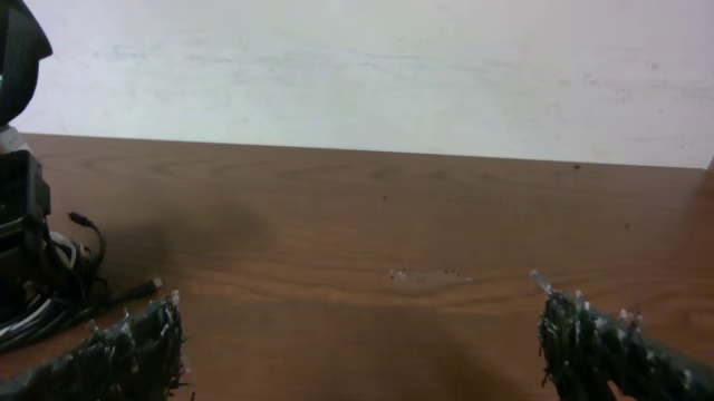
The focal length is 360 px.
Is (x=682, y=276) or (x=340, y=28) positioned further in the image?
(x=340, y=28)

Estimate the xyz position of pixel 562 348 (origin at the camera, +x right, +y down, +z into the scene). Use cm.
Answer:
(4.7, 3.4, 8.1)

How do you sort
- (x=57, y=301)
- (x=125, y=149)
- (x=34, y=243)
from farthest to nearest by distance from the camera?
(x=125, y=149), (x=57, y=301), (x=34, y=243)

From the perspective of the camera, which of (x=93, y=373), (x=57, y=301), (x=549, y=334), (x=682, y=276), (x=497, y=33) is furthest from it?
(x=497, y=33)

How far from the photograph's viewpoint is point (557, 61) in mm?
531

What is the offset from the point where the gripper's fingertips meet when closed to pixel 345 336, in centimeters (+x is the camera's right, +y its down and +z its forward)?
(-0.7, 7.6, 19.6)

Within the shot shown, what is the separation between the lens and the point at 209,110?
1.946 feet

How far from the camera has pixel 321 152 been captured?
23.85 inches

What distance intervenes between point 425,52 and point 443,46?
27mm

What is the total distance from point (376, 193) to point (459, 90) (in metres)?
0.217

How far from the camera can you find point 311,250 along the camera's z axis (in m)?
0.383

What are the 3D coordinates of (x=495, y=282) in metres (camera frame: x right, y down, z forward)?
(0.138, 0.081, 0.352)

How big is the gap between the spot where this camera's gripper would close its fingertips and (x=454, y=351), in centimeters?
22.0

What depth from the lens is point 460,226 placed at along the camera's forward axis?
1.416 feet

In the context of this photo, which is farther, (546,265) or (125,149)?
(125,149)

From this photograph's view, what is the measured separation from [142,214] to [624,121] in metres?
0.707

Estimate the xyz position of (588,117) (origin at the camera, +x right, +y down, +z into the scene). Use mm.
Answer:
(371, -129, 567)

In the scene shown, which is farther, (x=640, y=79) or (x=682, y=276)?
(x=640, y=79)

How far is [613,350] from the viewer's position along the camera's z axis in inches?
2.72

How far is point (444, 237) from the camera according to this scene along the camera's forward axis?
0.410 m

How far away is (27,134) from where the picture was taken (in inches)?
24.34

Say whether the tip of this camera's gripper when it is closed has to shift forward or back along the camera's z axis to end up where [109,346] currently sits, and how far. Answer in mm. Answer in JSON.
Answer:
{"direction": "back", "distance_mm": 22}

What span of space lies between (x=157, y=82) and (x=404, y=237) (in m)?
0.467

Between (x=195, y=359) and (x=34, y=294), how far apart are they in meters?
0.132

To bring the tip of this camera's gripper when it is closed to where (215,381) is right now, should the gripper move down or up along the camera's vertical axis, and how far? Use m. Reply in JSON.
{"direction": "down", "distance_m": 0.094}

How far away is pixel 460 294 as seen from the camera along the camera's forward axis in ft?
1.099

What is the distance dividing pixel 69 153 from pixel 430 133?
0.572 metres
